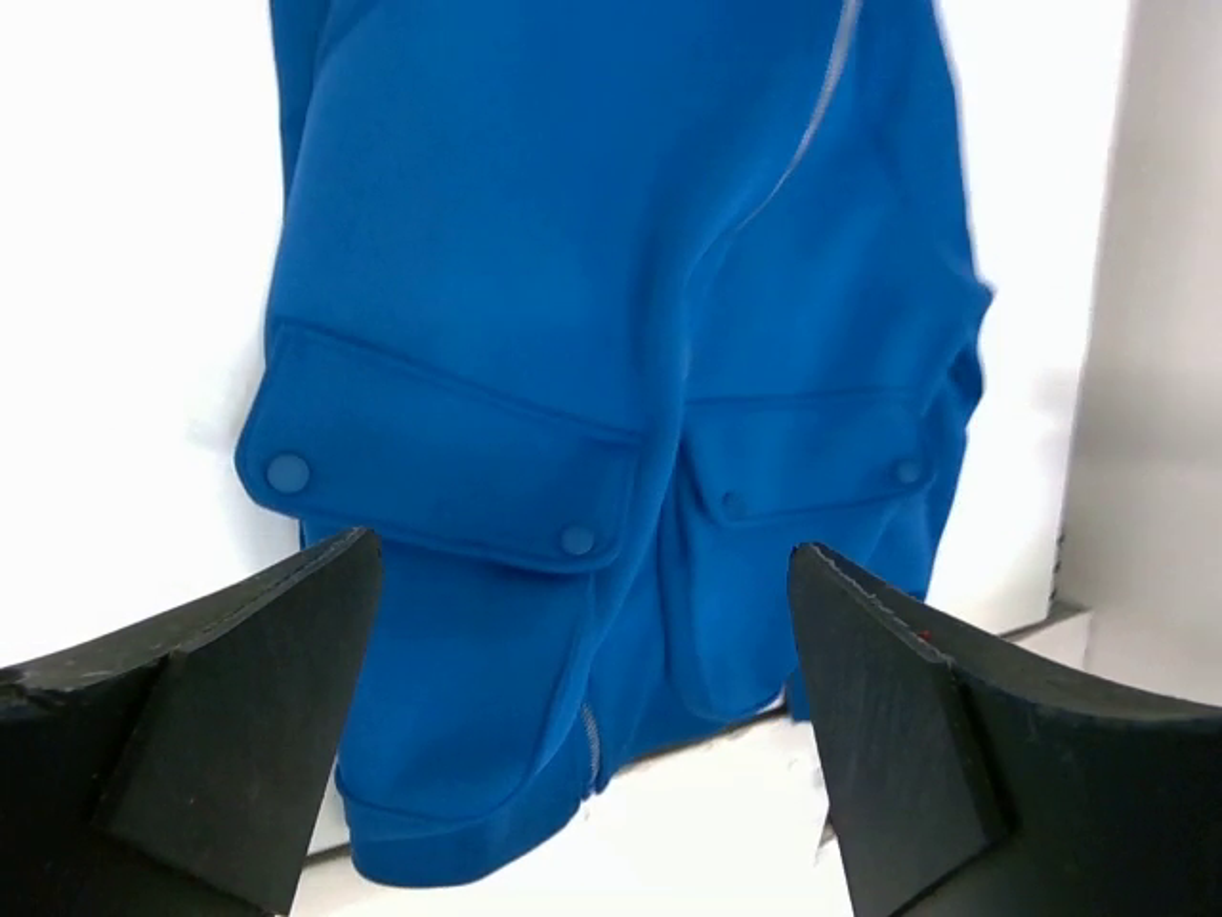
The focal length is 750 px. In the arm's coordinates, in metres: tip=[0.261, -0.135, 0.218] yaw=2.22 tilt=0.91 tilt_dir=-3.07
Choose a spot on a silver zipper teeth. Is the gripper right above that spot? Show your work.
Silver zipper teeth: at (596, 759)
Where the gripper would land: (343, 449)
Offset right in the picture ≈ 0.124 m
Offset up in the picture ≈ -0.176 m
Picture right, in the arm's axes = (cos(yaw), sin(yaw)) = (cos(2.22), sin(2.22)) = (-0.605, 0.797)
Picture up, in the arm's axes = (-sin(yaw), cos(yaw)) = (-0.797, -0.605)
Move = offset right · picture right + offset up · picture up = 0.124 · (-0.605, 0.797) + (-0.176) · (-0.797, -0.605) = (0.065, 0.205) m
New position = tip + move = (0.261, -0.135) + (0.065, 0.205) = (0.326, 0.070) m
Length of the move = √(0.065² + 0.205²) = 0.215 m
Lined up (within 0.02 m)? 0.215 ≥ 0.02, so no
